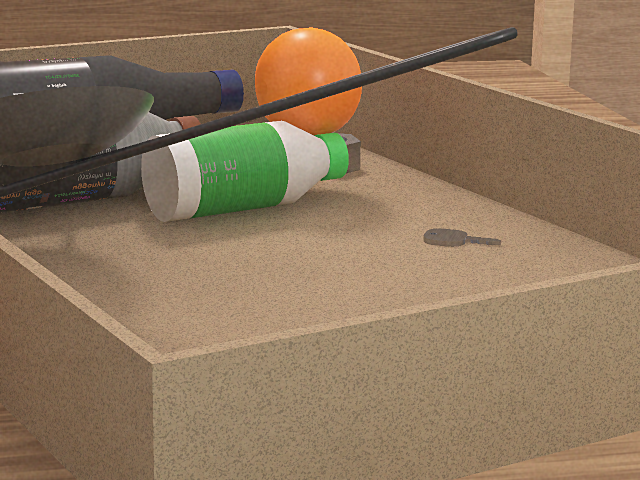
Going straight from the bowl located at x=67, y=123 to the bottle located at x=239, y=169 covers 5.8 inches.
Relative to the camera, the bowl located at x=67, y=123 sits at a depth of 33.0 inches.
The bottle located at x=239, y=169 lies at roughly 37.6 inches from the camera.
